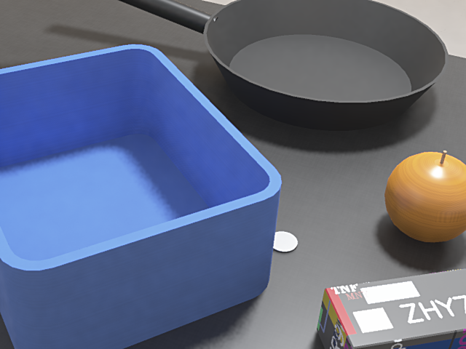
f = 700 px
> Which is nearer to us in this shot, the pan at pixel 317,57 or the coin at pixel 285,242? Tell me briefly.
The closer one is the coin.
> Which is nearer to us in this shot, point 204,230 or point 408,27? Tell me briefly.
The closer one is point 204,230.
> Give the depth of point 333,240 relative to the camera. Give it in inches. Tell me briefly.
Approximately 20.7 inches.
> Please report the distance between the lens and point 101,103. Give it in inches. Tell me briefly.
Looks like 22.9 inches.
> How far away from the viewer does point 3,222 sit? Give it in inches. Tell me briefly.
About 20.3 inches from the camera.
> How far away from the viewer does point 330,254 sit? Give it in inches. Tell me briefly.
I'd say 20.2 inches.
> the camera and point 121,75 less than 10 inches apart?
no
